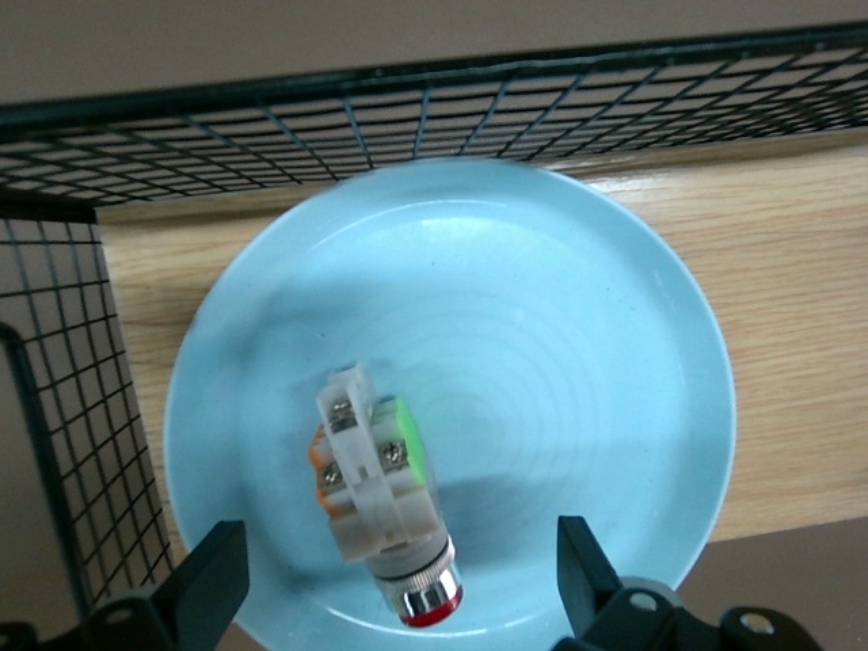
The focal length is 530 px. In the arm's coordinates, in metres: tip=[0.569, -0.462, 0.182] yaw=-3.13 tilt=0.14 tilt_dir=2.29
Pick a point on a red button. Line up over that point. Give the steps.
Red button: pixel (385, 495)
Going straight down, the gripper lands at: (405, 530)
Gap right in the image ~ -0.006 m
Gap up in the image ~ 0.016 m
Image right, in the arm's axes = (cos(yaw), sin(yaw)) = (cos(-3.13), sin(-3.13)) = (-1.000, -0.012)
Image up, in the arm's axes = (-sin(yaw), cos(yaw)) = (0.012, -1.000)
Move = gap right * image right + gap up * image up = -0.006 * (-1.000, -0.012) + 0.016 * (0.012, -1.000) = (0.006, -0.016) m
New position = tip + move = (0.569, -0.462) + (0.006, -0.016) = (0.575, -0.478) m
Length of the move = sqrt(0.006**2 + (-0.016)**2) = 0.017 m
Lined up already (within 0.02 m)? 0.017 < 0.02, so yes
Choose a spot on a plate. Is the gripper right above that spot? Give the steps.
Plate: pixel (570, 339)
Going straight down, the gripper lands at: (405, 530)
Gap right in the image ~ 0.061 m
Gap up in the image ~ 0.053 m
Image right, in the arm's axes = (cos(yaw), sin(yaw)) = (cos(-3.13), sin(-3.13)) = (-1.000, -0.012)
Image up, in the arm's axes = (-sin(yaw), cos(yaw)) = (0.012, -1.000)
Move = gap right * image right + gap up * image up = 0.061 * (-1.000, -0.012) + 0.053 * (0.012, -1.000) = (-0.060, -0.054) m
New position = tip + move = (0.569, -0.462) + (-0.060, -0.054) = (0.509, -0.516) m
Length of the move = sqrt((-0.060)**2 + (-0.054)**2) = 0.081 m
Lined up (within 0.02 m)? 0.081 >= 0.02, so no
